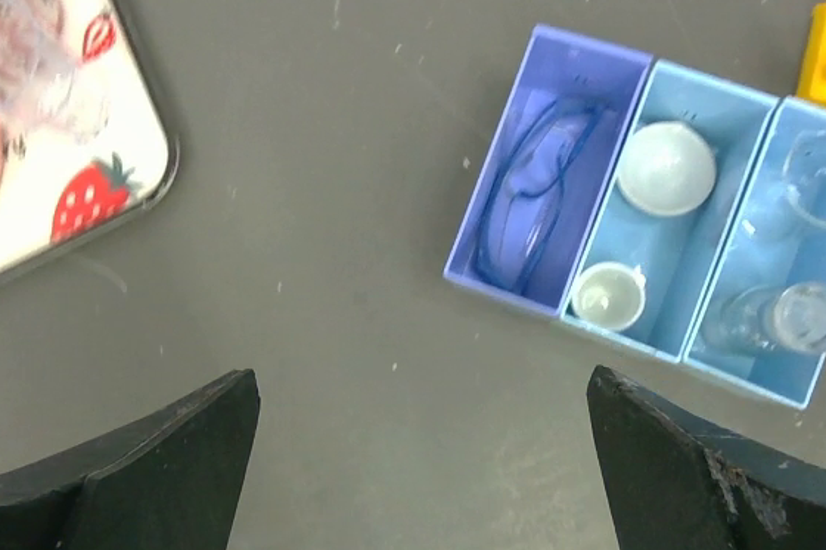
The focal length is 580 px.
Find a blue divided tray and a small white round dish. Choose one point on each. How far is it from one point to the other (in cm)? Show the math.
Blue divided tray: pixel (676, 251), depth ≈ 40.6 cm
Small white round dish: pixel (668, 162), depth ≈ 39.2 cm
Gap across the image ≈ 6.0 cm
Depth gap = 40.6 − 39.2 = 1.4 cm
Distance = √(gap across the image² + depth gap²) = √(6.0² + 1.4²) = 6.2 cm
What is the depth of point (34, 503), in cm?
6.6
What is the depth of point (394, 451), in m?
0.42
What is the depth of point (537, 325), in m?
0.41
